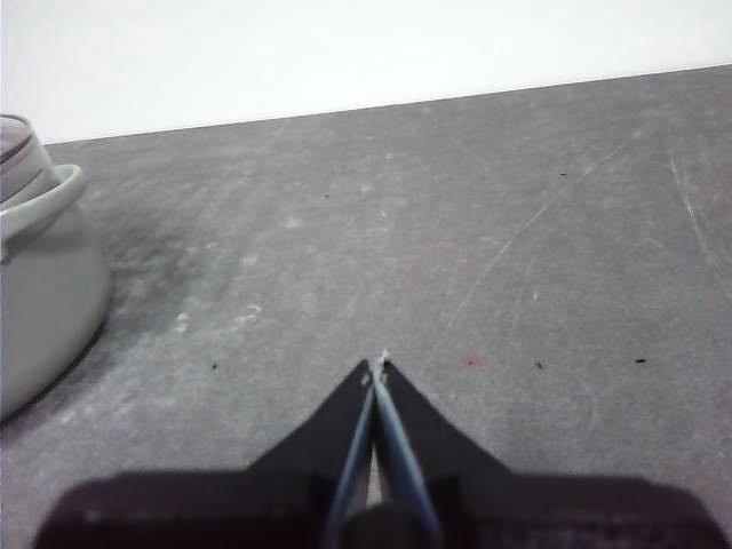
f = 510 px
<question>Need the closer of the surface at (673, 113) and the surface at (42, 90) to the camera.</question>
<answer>the surface at (673, 113)</answer>
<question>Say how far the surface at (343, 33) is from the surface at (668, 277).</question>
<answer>about 54.1 centimeters</answer>
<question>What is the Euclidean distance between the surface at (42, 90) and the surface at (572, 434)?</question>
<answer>about 87.8 centimeters</answer>
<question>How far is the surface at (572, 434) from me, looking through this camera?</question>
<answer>about 24.4 centimeters</answer>
